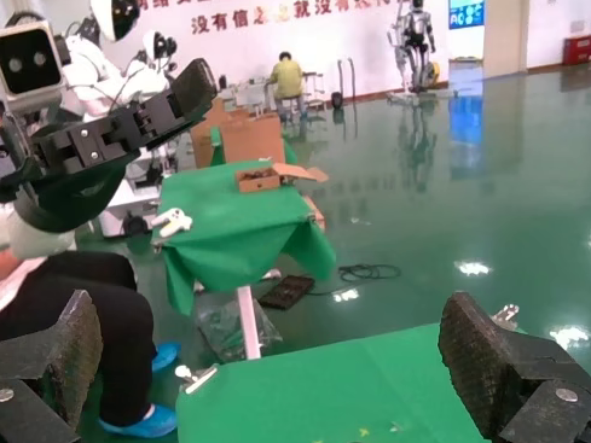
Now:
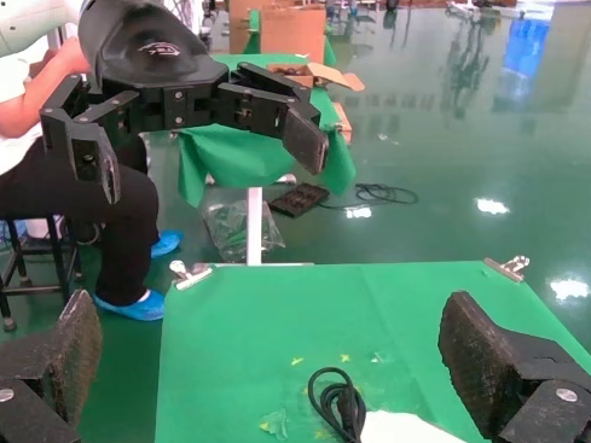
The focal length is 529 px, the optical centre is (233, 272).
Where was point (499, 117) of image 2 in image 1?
[459, 184]
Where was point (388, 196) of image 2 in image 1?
[371, 274]
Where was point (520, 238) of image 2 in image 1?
[507, 292]
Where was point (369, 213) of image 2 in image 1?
[356, 293]
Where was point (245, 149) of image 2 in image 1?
[227, 251]
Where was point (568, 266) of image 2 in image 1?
[560, 310]
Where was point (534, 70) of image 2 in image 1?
[480, 138]
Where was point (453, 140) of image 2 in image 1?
[421, 212]
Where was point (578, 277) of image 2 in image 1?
[573, 319]
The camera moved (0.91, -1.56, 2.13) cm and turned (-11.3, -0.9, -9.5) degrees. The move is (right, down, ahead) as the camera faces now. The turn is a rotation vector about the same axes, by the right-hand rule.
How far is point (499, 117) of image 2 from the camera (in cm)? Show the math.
In image 1: (459, 184)
Lens distortion: small
With the camera's turn undone = (459, 184) rotated by (11.3, 0.9, 9.5) degrees = (501, 114)
Disparity in y = 114 - 117 = -3 px, too small to triangulate
Depth: about 350.2 cm
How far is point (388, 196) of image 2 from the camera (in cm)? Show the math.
In image 1: (371, 274)
Lens distortion: small
With the camera's turn undone = (371, 274) rotated by (11.3, 0.9, 9.5) degrees = (388, 193)
Disparity in y = 193 - 196 = -3 px, too small to triangulate
Depth: about 262.3 cm
